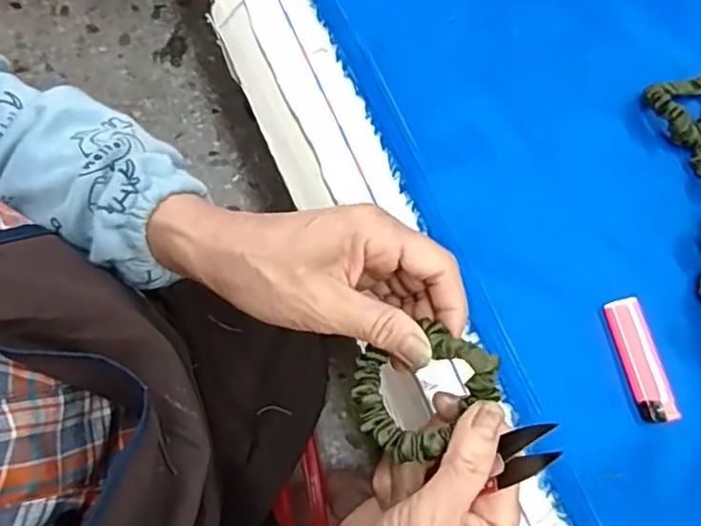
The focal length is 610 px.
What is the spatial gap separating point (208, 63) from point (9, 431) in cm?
120.9

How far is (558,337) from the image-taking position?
0.407 metres

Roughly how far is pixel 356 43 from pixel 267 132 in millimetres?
92

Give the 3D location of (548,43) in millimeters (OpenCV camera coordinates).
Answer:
(151, -167, 462)

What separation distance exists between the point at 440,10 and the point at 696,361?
0.311m

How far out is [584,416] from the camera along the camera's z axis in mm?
388

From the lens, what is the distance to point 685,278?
0.424m

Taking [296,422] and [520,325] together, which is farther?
[296,422]

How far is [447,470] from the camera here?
0.260 meters

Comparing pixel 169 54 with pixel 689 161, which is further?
pixel 169 54

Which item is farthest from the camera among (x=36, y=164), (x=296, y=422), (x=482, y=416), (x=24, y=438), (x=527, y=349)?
(x=296, y=422)

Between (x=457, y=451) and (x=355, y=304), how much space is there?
7.8cm

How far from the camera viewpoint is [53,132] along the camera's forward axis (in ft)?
1.057

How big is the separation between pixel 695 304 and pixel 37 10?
1.436m

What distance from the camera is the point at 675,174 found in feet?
1.471

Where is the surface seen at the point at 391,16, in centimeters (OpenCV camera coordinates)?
(3.1, -18.1, 45.1)

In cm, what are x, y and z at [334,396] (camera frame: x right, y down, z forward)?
(-2.9, 24.4, 112.4)

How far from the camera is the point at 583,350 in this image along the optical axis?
40.4 centimetres

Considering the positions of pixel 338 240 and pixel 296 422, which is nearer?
pixel 338 240

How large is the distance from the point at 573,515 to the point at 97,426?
0.899 feet

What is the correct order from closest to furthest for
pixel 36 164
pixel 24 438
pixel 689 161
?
pixel 24 438 → pixel 36 164 → pixel 689 161

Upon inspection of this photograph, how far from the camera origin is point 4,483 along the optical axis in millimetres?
229

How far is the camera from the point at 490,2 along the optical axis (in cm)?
46.5
